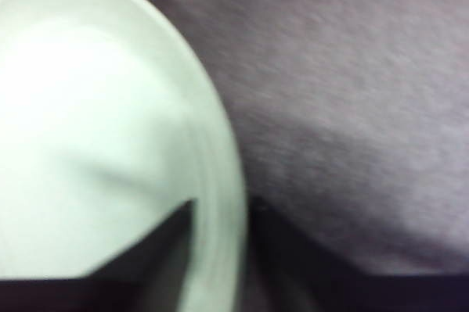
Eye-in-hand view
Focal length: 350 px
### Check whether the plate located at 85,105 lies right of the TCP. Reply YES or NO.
NO

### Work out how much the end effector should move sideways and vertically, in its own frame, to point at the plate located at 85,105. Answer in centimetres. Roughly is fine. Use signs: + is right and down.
(-6, -3)

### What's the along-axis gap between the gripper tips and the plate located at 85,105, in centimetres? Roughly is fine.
4

